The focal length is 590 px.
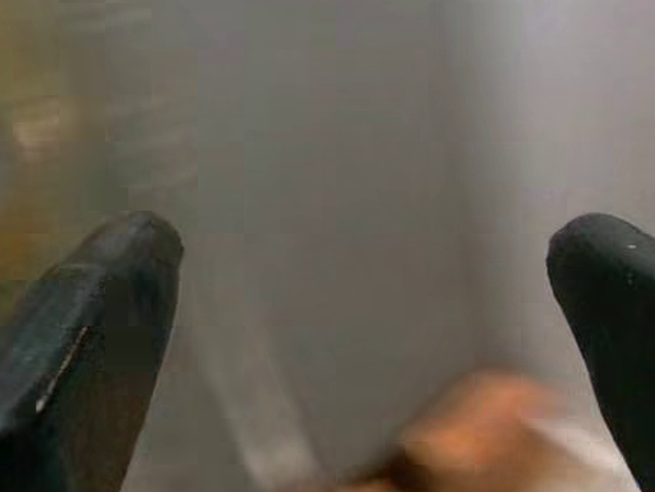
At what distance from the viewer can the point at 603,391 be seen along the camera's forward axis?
88 mm

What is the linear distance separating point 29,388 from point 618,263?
75 mm

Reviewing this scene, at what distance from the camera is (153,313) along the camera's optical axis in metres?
0.089

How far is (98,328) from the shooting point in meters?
0.070

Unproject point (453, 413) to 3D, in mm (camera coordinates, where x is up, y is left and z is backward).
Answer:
(-240, -182, -862)

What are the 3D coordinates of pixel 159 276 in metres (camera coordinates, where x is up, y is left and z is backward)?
(-0.005, 0.026, -0.091)

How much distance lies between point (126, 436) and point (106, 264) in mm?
23

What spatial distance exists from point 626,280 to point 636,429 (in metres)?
0.020

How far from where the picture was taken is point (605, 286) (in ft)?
0.280

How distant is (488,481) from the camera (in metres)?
0.852

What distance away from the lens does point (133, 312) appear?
0.263 ft

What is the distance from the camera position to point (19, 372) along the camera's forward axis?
0.062m

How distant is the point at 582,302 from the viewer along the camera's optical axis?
9.2cm

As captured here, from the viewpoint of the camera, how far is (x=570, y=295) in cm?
9.6

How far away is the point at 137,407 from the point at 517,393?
0.850 metres

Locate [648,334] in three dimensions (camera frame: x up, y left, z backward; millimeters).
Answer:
(-11, -41, -75)
